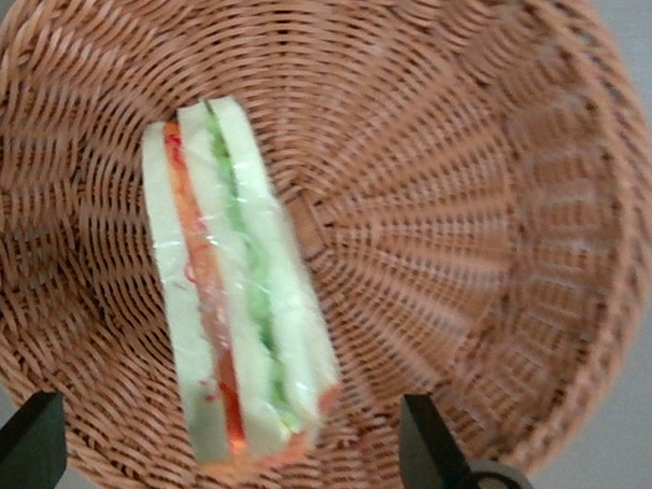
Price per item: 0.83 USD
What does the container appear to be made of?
Woven wicker or a similar material
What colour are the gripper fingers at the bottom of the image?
Black or dark grey
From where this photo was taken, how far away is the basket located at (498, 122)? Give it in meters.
Close to 0.264 meters.
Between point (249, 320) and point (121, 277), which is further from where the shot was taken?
Point (121, 277), by depth.
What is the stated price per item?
The stated price per item is 0.83 USD.
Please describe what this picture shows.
A wrapped sandwich with layered fillings lies in a round, brown woven basket, with dark gripper fingers visible at the lower edge of the image.
